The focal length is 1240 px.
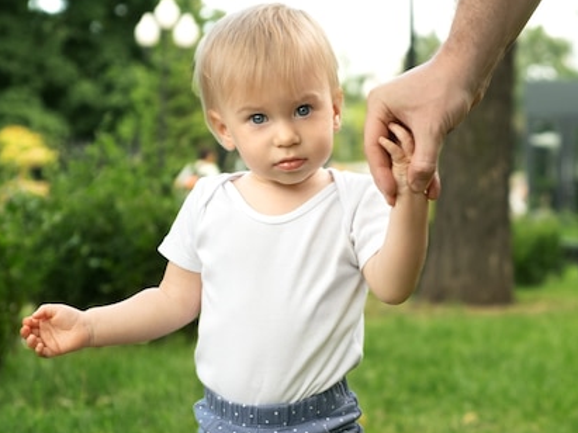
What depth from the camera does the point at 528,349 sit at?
8.55 metres

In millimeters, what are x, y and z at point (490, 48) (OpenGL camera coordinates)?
(356, 298, -2182)

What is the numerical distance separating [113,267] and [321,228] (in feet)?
20.1

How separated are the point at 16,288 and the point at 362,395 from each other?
196 cm

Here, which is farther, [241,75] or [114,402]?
[114,402]

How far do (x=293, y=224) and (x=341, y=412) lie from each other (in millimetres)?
408

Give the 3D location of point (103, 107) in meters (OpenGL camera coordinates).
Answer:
(-5.71, 3.35, -38.37)

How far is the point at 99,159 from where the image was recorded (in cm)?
934

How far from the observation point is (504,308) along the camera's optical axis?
40.8ft

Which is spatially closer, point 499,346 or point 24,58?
point 499,346

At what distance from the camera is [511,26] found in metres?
2.21

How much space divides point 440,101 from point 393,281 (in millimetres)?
383

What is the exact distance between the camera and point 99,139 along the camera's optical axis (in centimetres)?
894

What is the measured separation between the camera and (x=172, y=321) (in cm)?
273

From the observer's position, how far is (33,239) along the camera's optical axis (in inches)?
266

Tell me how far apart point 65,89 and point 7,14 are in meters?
2.86

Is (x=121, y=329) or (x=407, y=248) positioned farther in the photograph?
(x=121, y=329)

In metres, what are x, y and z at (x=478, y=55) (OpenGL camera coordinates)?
(0.33, 0.28, -2.17)

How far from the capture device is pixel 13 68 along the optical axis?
3651cm

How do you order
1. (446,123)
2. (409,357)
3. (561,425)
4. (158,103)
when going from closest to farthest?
1. (446,123)
2. (561,425)
3. (409,357)
4. (158,103)

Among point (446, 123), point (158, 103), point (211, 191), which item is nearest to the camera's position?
point (446, 123)

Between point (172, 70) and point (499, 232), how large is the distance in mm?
17373

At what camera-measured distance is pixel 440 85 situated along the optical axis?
83.6 inches
